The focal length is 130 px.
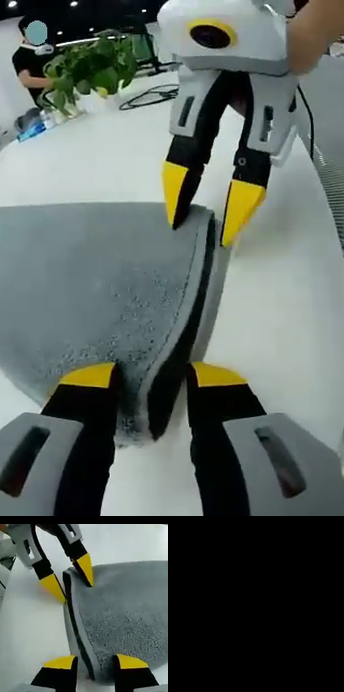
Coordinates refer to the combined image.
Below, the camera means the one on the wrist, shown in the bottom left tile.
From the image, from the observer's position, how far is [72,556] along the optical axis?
0.168 metres

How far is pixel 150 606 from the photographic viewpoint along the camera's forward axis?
0.559 ft

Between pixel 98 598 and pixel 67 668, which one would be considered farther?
pixel 98 598

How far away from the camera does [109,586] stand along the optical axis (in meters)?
0.192

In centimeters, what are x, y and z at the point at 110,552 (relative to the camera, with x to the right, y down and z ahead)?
(6.2, -12.9, 28.5)

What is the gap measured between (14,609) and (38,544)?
10.2 centimetres

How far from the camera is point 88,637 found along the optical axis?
14.4 cm

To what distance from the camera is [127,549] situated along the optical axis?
30.4 cm

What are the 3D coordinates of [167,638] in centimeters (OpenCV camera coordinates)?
(10.6, 4.1, 14.0)

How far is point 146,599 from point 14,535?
0.203m

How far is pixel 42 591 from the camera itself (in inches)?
7.98

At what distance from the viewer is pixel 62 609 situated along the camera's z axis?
18.1cm

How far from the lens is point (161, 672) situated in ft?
0.401

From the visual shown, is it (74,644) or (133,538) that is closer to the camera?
(74,644)

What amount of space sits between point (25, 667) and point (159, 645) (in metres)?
0.159

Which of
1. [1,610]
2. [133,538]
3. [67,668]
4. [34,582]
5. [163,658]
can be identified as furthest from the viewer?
[133,538]

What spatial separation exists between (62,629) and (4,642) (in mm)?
82
